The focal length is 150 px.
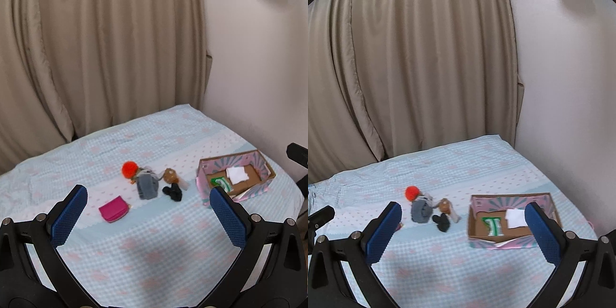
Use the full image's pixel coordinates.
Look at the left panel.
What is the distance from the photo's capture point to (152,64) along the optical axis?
2.638 ft

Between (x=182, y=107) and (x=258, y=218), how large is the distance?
1.04 meters

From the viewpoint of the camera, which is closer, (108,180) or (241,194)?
(241,194)

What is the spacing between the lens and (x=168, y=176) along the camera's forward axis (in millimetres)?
590

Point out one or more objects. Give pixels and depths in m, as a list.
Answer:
- bed (149,249): 0.403 m

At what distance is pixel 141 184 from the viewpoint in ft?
1.78

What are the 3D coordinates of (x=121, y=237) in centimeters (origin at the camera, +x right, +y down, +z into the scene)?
(-10.6, 28.5, 43.2)

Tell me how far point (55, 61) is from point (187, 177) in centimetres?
93.6

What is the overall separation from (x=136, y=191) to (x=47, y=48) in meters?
0.90

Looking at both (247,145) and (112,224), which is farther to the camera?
(247,145)

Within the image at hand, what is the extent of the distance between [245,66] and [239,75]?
83mm

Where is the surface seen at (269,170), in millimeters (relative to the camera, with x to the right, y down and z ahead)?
(491, 79, 480)

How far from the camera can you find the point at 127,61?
745mm

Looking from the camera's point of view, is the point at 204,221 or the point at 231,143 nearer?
the point at 204,221

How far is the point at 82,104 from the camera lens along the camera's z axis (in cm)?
79.3

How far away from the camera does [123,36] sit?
24.65 inches

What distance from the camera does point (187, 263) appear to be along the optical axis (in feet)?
1.17

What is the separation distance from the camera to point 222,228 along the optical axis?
428 millimetres
